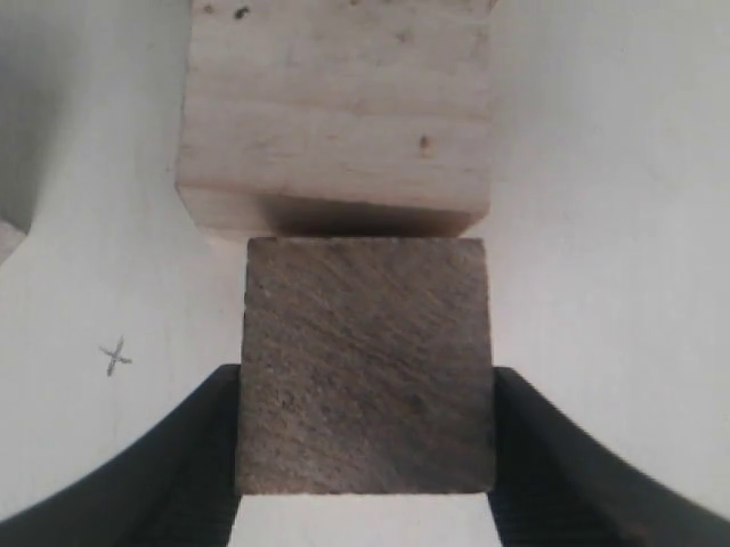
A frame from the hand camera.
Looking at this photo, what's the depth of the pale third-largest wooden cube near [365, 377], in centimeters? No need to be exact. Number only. 10
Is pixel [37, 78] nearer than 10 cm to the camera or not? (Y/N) N
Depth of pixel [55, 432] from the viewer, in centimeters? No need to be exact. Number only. 15
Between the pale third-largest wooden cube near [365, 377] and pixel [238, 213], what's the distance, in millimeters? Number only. 44
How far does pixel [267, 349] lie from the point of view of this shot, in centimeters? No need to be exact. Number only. 10
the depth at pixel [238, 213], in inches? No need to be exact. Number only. 5
